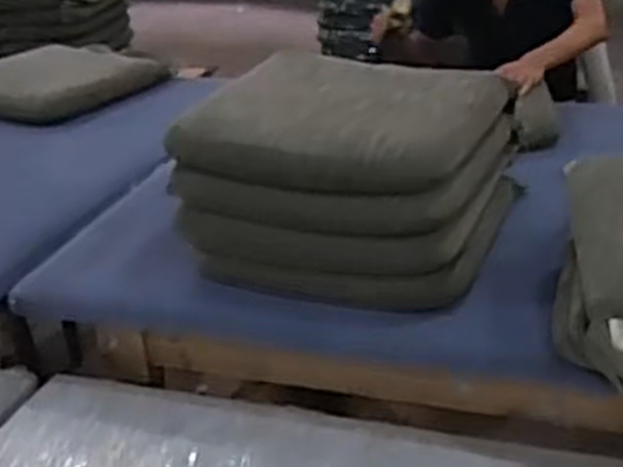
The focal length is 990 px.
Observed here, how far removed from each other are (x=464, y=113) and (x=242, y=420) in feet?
1.818

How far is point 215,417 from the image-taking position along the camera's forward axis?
1.458m

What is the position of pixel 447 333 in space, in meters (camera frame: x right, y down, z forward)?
(0.190, 0.138, 1.373)

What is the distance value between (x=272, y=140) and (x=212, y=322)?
13.37 inches

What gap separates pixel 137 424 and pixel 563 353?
2.054 feet

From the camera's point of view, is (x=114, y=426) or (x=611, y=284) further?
(x=114, y=426)

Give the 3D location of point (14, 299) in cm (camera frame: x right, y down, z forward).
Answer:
(-46.7, 10.3, 158.2)

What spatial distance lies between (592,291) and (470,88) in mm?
493

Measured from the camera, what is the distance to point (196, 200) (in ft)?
4.837

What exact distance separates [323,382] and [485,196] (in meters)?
0.369

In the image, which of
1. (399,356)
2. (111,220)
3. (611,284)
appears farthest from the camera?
(111,220)

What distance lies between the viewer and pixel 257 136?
4.530 ft

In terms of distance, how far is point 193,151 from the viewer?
142.4cm

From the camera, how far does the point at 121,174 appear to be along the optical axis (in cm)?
225.3

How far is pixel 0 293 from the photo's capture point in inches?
64.28

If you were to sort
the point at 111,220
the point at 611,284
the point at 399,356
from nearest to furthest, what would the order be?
the point at 611,284, the point at 399,356, the point at 111,220

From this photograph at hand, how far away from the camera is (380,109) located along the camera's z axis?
144.5 centimetres

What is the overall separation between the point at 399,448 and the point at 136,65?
49.05 inches

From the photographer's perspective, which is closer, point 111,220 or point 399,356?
point 399,356

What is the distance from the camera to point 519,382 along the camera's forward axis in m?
1.310

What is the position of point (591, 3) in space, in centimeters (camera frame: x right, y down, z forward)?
(64.6, -53.1, 224.5)

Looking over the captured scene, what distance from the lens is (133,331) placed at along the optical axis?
1.570 m
